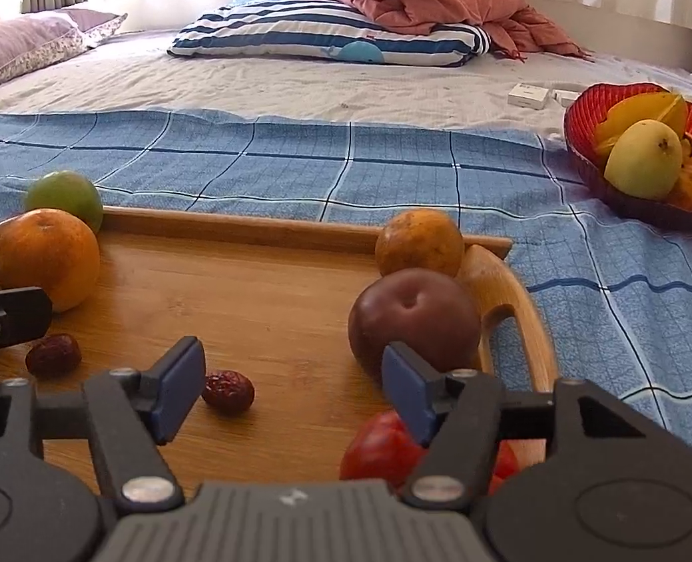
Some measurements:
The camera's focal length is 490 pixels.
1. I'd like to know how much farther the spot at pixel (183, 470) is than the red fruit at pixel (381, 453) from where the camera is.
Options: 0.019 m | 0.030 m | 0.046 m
0.030 m
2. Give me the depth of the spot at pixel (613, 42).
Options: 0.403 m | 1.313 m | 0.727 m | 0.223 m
1.313 m
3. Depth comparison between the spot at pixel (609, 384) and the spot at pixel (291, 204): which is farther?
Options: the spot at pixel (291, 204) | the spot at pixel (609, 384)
the spot at pixel (291, 204)
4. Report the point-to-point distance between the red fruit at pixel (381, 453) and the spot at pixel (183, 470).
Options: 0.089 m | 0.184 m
0.089 m
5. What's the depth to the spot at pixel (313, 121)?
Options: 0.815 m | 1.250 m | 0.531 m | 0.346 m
0.531 m
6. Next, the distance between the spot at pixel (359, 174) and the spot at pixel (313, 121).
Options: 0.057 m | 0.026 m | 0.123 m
0.123 m
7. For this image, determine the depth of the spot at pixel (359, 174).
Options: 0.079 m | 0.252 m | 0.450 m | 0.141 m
0.450 m
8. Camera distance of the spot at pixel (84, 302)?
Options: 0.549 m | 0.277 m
0.277 m
